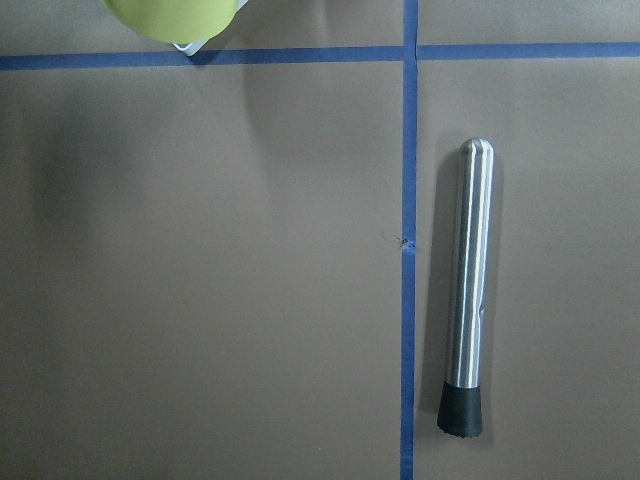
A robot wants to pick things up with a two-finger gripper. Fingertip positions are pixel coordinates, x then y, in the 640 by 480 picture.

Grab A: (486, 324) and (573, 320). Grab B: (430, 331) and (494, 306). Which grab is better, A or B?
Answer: B

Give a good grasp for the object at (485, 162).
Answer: [[435, 284], [495, 288]]

